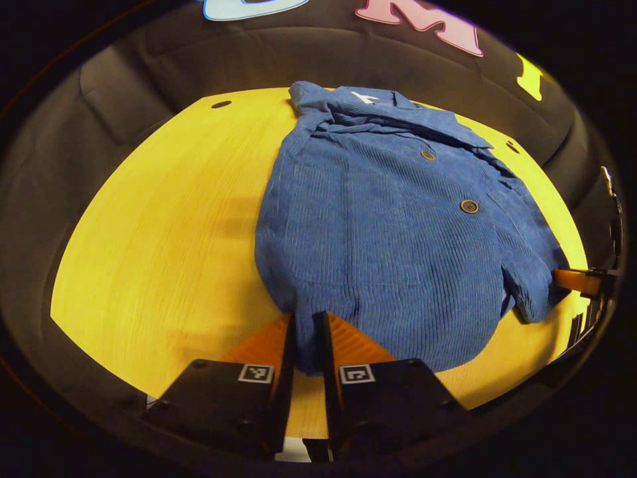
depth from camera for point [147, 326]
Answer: 0.134 meters
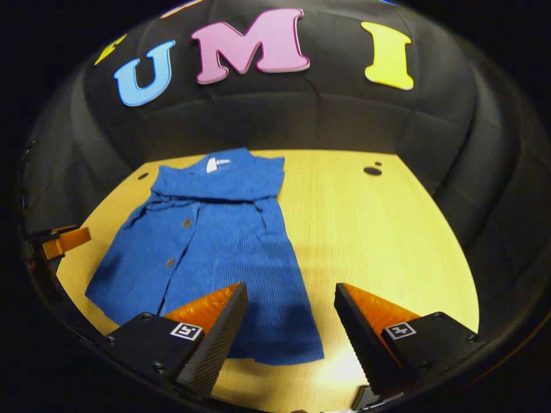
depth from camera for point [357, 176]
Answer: 0.436 meters
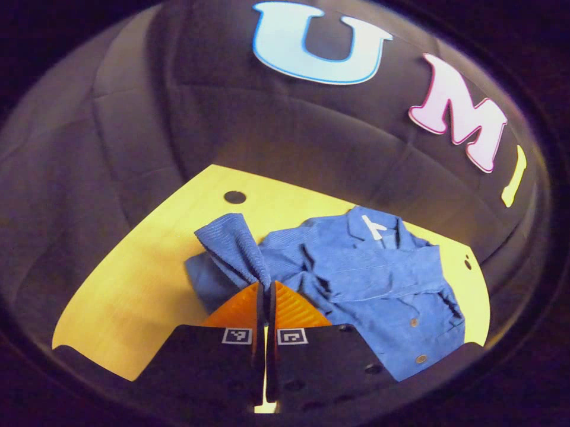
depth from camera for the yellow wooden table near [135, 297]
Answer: 0.179 meters
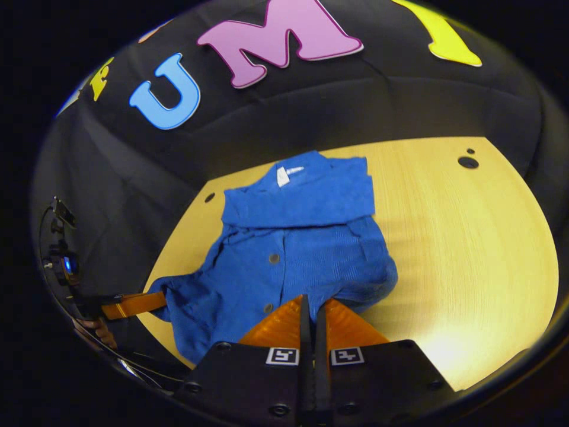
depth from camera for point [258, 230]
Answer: 0.381 meters
